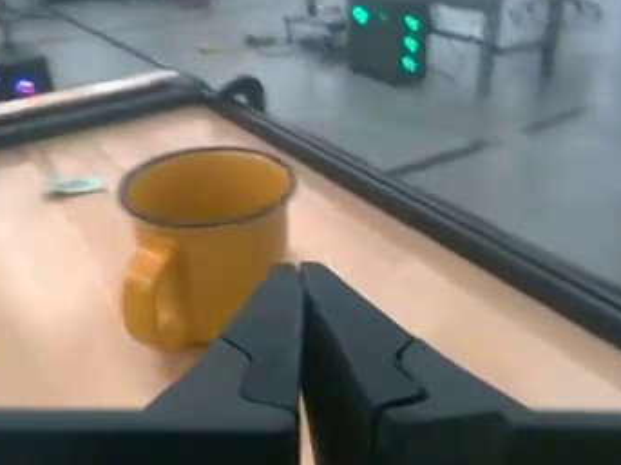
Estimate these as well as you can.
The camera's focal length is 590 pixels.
fingers-to-handle vertical offset, tool frame	down: 4.9 inches
lateral correction for the handle	left
end effector to the handle axial	7.4 inches
